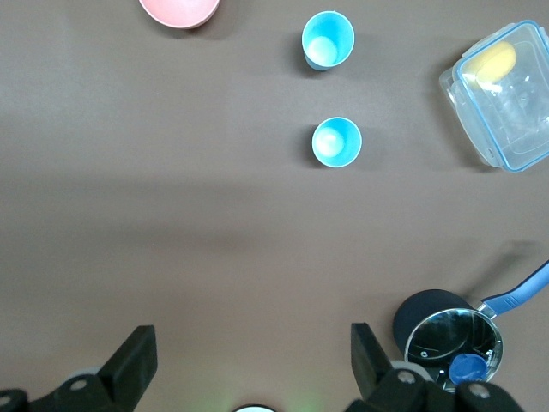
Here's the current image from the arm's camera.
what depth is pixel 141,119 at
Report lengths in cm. 59.0
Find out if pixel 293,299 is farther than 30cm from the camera Yes.
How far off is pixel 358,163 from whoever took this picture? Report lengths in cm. 59.8
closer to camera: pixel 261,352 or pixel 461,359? pixel 461,359
